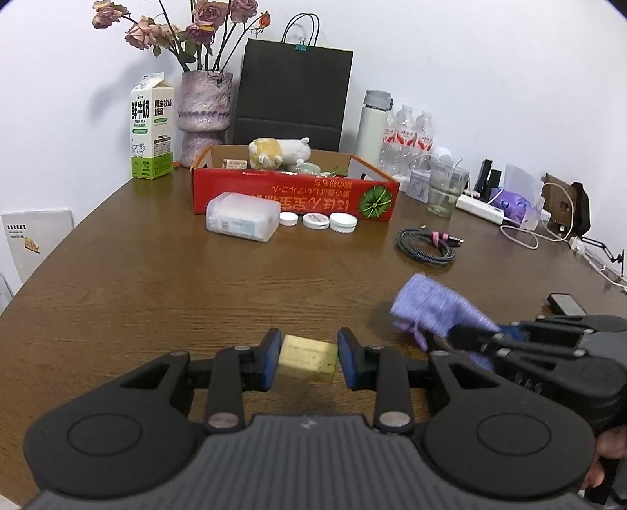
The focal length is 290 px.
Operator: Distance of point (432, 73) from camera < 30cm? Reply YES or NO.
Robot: NO
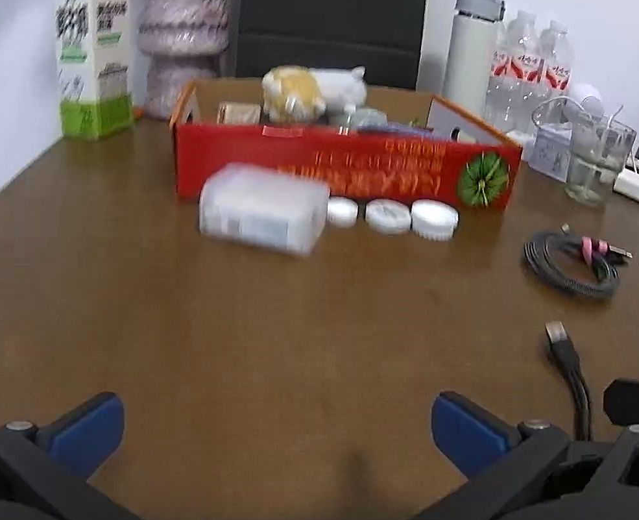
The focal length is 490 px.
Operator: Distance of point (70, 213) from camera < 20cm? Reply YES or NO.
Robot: NO
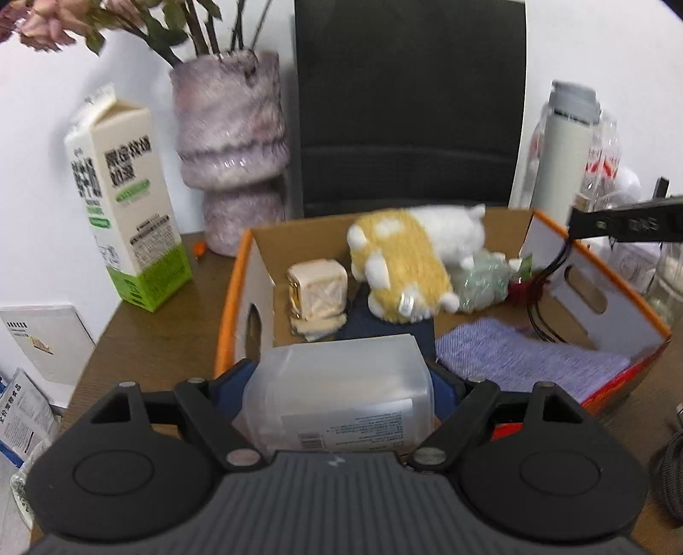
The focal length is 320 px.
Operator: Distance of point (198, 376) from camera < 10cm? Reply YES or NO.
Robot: NO
